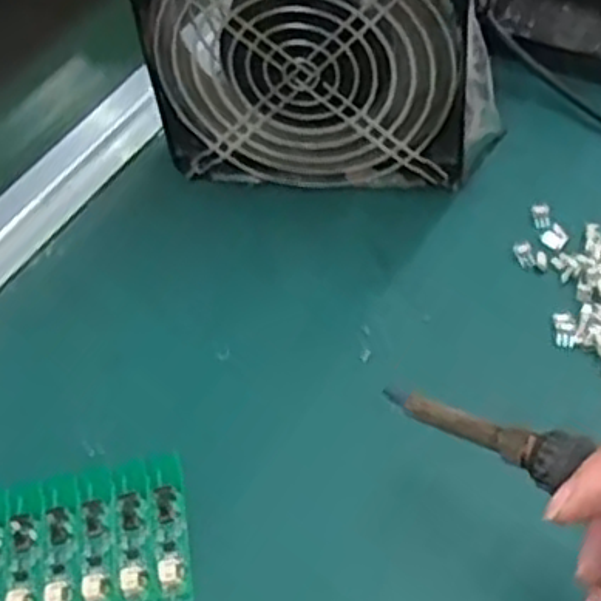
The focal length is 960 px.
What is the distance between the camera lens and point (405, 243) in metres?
0.458

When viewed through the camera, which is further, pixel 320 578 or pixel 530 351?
pixel 530 351

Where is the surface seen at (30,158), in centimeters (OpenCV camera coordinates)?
(-17.5, -9.2, 62.4)

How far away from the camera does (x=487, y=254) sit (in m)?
0.451

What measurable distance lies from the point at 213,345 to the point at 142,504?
85mm

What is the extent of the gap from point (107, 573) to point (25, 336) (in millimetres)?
129

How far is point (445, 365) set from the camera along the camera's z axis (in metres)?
0.417

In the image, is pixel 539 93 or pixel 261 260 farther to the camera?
pixel 539 93

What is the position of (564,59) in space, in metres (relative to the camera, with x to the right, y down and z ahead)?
(0.145, -0.132, 0.520)

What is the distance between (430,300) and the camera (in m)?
0.435

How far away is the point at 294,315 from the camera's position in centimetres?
44.1

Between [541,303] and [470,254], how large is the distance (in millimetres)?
42

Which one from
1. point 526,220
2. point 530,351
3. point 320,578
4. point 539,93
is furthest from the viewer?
point 539,93

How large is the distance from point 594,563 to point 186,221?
264 mm

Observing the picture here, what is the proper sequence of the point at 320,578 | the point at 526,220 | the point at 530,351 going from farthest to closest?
1. the point at 526,220
2. the point at 530,351
3. the point at 320,578

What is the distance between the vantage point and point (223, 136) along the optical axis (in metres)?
0.477

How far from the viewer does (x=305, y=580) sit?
374mm

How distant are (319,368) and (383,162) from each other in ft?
0.379

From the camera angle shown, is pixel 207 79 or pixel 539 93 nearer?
pixel 207 79

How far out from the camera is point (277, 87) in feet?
1.464

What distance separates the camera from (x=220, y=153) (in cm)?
48.6

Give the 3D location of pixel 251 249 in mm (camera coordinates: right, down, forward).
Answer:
(-24, -25, 469)

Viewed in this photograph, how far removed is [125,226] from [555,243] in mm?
210
